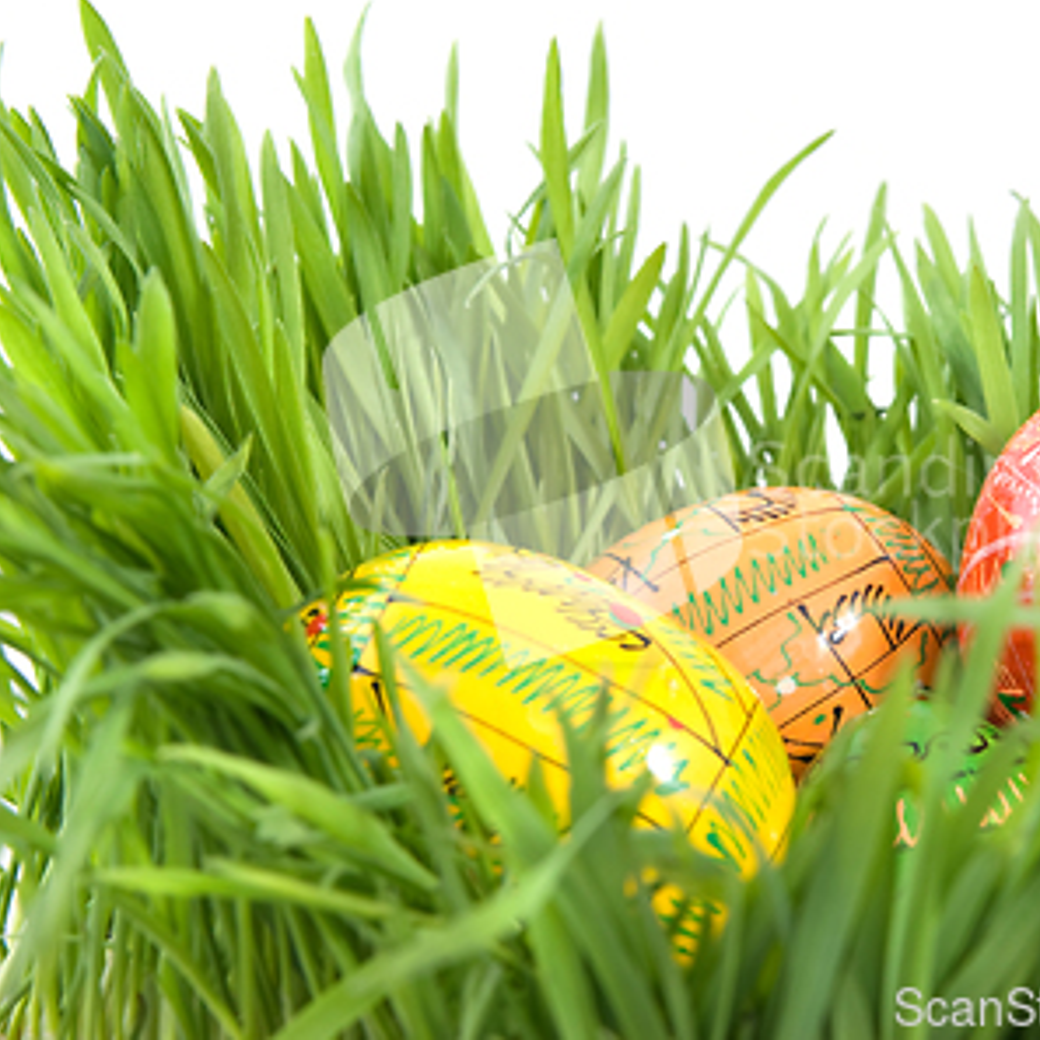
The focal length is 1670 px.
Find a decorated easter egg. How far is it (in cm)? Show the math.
Location: (558, 674)
Edges: (351, 586), (793, 789)
Span in the image = √((793 − 351)² + (789 − 586)²) = 486 px
Physical span ≈ 5.0 cm
Distance from the camera = focal length × physical span ÷ span in the image = 1670 × 5.0 ÷ 486 = 17.2 cm
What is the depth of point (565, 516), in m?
0.233
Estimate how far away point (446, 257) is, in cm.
23.4
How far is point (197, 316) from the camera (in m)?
0.180
